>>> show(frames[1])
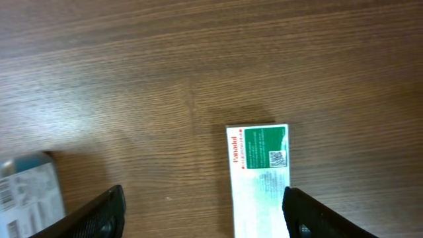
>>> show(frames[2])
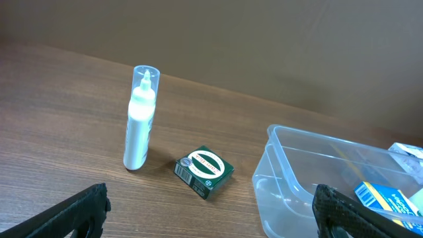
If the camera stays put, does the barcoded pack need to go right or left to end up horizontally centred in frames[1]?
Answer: right
